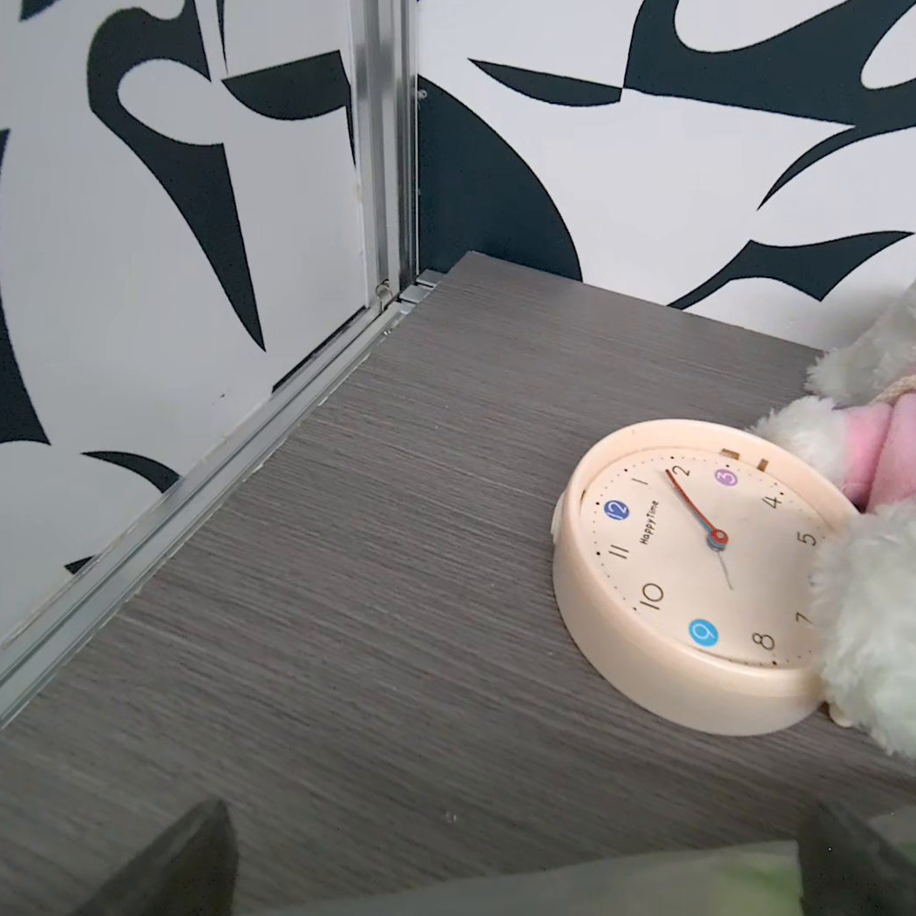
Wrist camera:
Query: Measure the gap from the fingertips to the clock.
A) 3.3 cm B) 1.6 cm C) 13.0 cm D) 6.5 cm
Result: C) 13.0 cm
